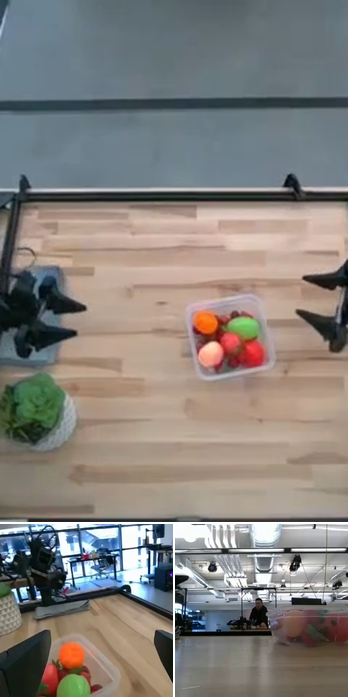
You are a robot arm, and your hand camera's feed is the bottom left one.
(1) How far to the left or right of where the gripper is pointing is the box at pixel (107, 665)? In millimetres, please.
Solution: 22 millimetres right or so.
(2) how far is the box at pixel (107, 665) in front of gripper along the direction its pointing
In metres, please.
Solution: About 0.180 metres along the axis.
